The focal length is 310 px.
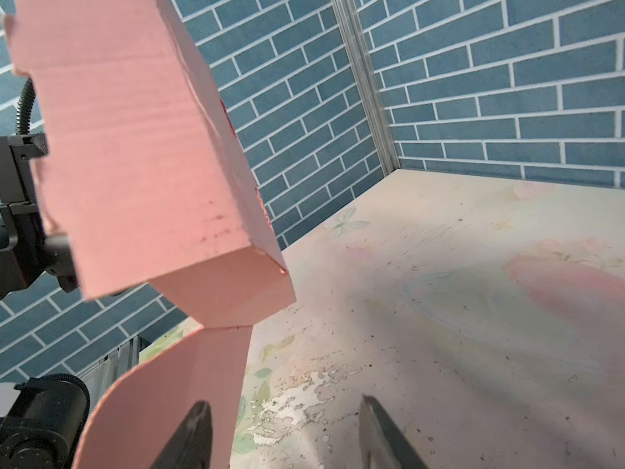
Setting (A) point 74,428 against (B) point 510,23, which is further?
(B) point 510,23

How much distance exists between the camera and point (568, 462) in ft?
0.815

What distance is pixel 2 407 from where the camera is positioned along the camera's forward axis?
0.934 ft

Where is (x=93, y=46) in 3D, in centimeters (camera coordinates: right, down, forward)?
(-6.4, -5.1, 8.4)

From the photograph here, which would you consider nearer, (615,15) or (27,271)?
(27,271)

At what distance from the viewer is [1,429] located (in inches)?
10.58

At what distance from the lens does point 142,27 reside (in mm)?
92

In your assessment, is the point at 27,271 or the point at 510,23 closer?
the point at 27,271

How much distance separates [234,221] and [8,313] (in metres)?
0.724

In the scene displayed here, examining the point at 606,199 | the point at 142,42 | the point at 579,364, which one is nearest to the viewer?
the point at 142,42

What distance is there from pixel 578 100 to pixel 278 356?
0.538 meters

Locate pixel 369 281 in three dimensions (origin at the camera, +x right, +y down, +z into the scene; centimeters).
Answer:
(8.7, 7.0, 49.9)

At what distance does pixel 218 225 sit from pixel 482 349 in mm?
354

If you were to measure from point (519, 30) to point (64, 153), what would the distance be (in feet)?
1.978

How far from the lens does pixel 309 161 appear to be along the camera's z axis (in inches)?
29.81

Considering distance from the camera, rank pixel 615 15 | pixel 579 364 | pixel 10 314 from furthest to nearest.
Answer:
pixel 10 314 → pixel 615 15 → pixel 579 364

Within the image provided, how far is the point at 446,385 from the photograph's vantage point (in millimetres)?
326

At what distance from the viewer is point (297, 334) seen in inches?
18.26

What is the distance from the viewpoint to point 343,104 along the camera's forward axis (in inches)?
30.31

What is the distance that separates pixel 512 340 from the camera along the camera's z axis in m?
0.341

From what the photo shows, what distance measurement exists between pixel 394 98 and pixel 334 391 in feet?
2.057

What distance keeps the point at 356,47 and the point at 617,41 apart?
0.453m

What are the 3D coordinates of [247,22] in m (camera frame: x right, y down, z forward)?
(-0.134, -0.402, 0.620)
